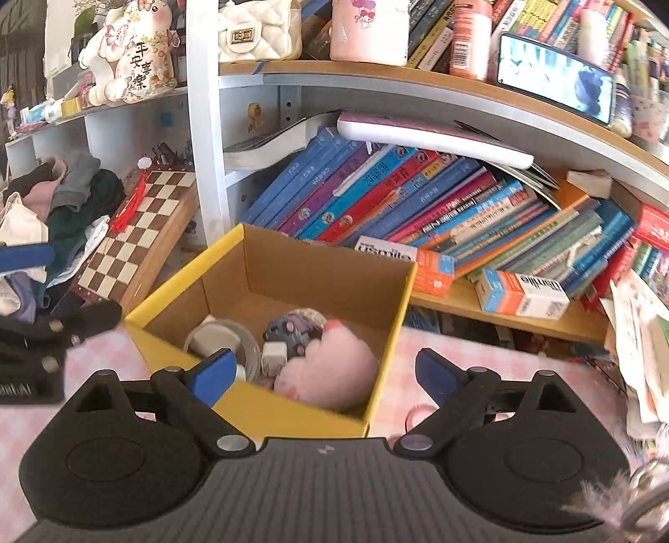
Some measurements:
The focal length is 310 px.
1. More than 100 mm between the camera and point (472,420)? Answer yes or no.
no
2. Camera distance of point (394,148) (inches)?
roughly 15.4 in
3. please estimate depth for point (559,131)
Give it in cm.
roughly 31.3 cm
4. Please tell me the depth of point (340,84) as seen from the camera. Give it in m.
roughly 0.392 m
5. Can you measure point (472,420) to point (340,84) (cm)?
roughly 45.8 cm
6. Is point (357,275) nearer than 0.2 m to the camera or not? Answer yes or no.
no
